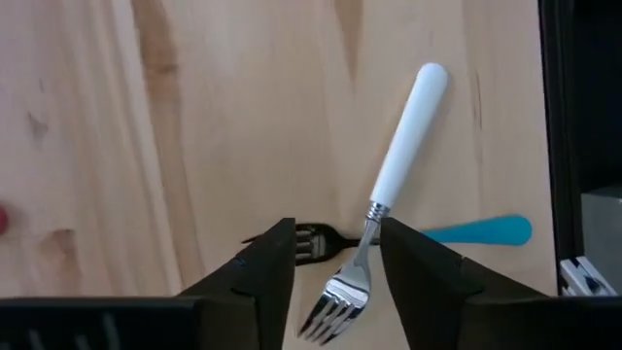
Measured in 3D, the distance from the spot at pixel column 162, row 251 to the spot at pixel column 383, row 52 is 15.9 cm.
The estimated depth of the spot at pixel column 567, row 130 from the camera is 19.8 cm.
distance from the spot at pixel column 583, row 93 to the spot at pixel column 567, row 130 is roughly 2.7 cm
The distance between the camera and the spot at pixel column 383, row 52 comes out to 17.5 cm.
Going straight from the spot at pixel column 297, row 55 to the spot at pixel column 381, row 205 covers 9.2 cm.
